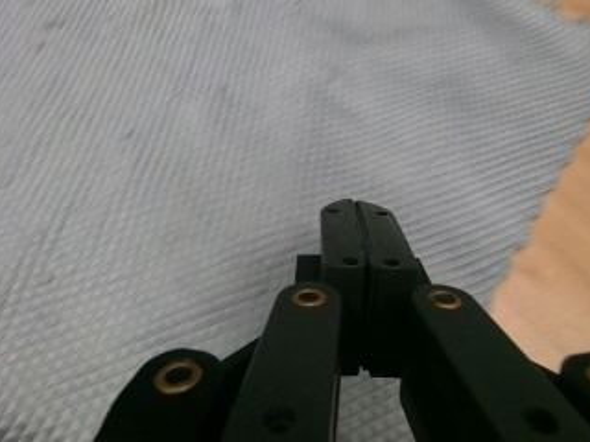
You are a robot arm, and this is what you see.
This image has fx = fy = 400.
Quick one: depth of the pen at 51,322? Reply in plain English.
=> This image doesn't seem to have a pen in it.
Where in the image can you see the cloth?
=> 161,137
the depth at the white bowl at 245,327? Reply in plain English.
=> No white bowl in view, so I can't say.
